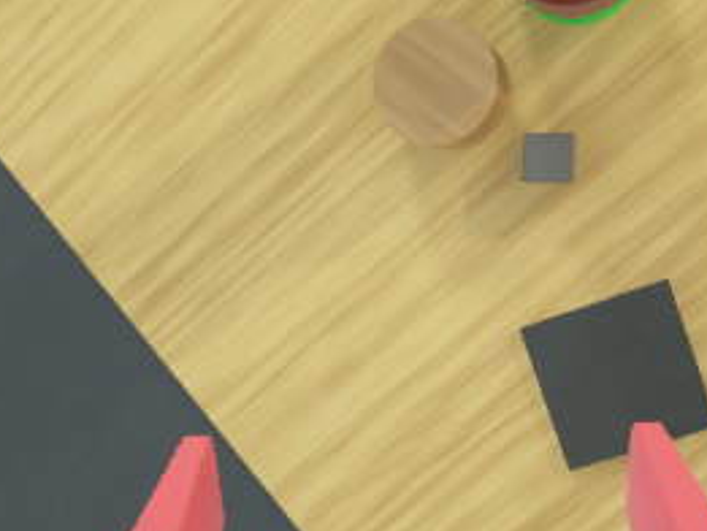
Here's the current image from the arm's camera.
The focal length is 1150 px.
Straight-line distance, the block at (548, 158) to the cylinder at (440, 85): 2 in.
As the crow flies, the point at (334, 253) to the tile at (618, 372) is 5 in.
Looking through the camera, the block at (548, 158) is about 17 in away.
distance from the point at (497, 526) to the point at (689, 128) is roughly 7 in
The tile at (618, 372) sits 17 in from the camera.
